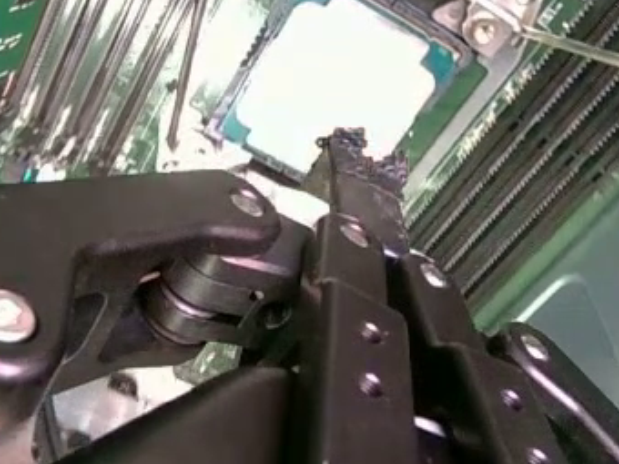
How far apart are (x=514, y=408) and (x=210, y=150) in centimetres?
13.3

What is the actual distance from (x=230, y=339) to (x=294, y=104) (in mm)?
97

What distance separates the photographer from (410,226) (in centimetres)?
22.4

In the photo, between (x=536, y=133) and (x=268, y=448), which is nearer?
(x=268, y=448)

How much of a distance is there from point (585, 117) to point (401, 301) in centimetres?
11.2

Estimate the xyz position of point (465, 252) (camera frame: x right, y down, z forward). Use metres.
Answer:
(0.049, 0.006, 0.228)

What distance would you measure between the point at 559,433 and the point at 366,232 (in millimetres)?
44

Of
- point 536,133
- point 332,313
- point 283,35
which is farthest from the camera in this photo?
point 536,133

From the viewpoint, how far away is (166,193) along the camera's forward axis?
0.105 m

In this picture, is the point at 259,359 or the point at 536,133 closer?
the point at 259,359

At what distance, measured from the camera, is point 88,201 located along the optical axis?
9.4 cm

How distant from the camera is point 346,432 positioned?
0.073 m

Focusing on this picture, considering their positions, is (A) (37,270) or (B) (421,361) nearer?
(A) (37,270)

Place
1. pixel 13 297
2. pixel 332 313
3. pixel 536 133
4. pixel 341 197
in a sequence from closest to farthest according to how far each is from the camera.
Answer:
pixel 13 297, pixel 332 313, pixel 341 197, pixel 536 133

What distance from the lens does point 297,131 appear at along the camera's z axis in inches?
7.87

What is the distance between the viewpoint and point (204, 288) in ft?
0.353

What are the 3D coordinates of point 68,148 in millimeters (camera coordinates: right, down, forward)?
(-69, -24, 206)

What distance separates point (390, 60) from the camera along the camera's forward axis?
7.40 inches

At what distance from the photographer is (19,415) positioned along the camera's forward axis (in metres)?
0.070

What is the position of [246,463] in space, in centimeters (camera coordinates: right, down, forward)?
(-0.6, 2.3, 7.2)

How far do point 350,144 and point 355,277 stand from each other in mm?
64

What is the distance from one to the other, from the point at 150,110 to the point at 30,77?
0.110 ft

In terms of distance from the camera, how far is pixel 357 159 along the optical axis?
0.161m
